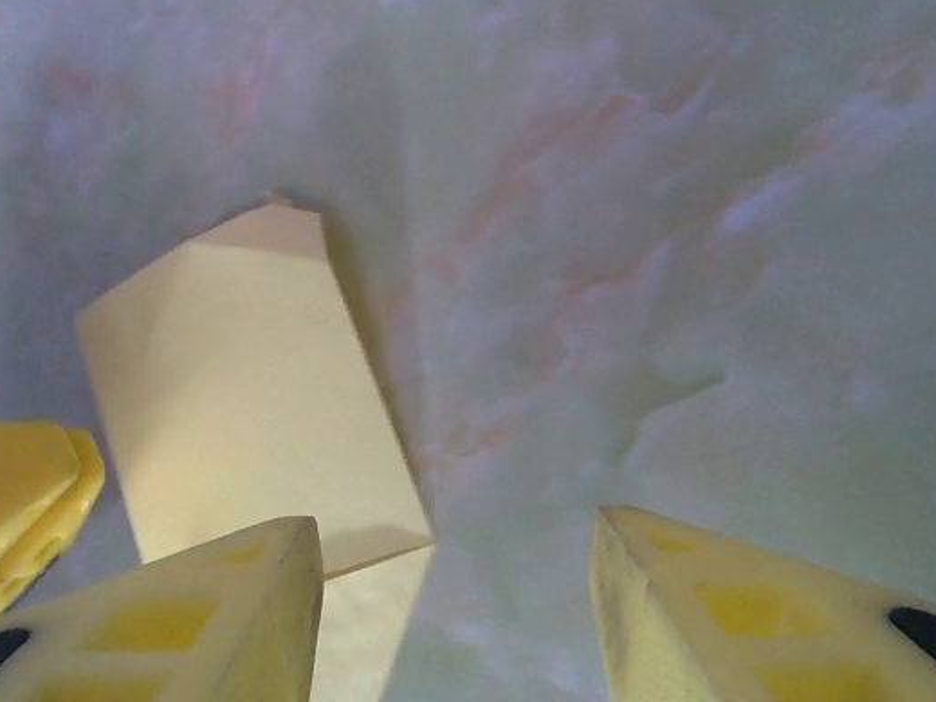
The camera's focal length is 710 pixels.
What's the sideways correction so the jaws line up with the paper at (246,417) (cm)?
Something like 5.5 centimetres to the left.
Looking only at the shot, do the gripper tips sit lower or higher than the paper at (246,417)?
In the shot, the gripper tips appear lower than the paper at (246,417).
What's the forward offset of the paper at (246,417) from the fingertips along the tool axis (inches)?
Around 3.4 inches to go.
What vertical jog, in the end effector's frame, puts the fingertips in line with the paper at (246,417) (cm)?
You'd move 4.5 centimetres down.
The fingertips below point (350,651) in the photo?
No.
